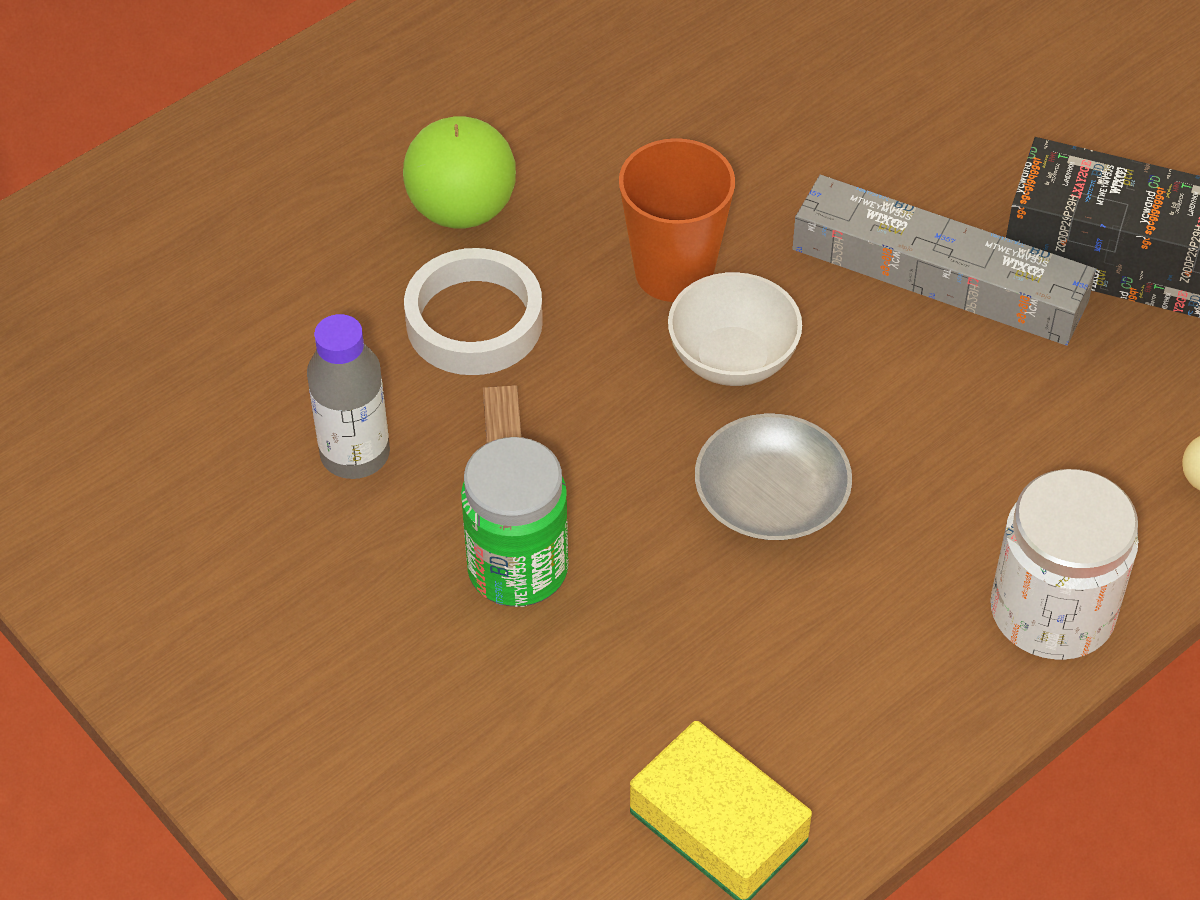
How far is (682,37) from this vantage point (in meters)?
1.888

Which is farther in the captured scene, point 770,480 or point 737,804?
point 770,480

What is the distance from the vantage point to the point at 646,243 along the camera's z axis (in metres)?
1.676

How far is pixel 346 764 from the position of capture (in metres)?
1.504

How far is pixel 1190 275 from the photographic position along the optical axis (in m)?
1.686

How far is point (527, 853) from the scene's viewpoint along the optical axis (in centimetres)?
146.7

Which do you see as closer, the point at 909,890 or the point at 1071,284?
the point at 1071,284

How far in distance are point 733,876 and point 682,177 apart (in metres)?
0.522

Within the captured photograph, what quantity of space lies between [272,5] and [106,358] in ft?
5.413

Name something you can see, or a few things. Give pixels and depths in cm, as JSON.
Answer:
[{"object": "box", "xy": [943, 259], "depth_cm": 170.1}]

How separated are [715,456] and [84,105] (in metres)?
1.747

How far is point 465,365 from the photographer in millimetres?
1680

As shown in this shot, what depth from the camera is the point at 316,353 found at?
1566mm

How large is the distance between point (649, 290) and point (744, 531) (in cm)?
22.5

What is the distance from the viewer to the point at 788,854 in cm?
145.3

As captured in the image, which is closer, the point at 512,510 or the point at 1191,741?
the point at 512,510

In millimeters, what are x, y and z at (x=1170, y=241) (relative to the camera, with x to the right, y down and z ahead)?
(387, -141, 1669)

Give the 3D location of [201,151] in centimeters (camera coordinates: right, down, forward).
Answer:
(-29.4, -22.0, 181.7)
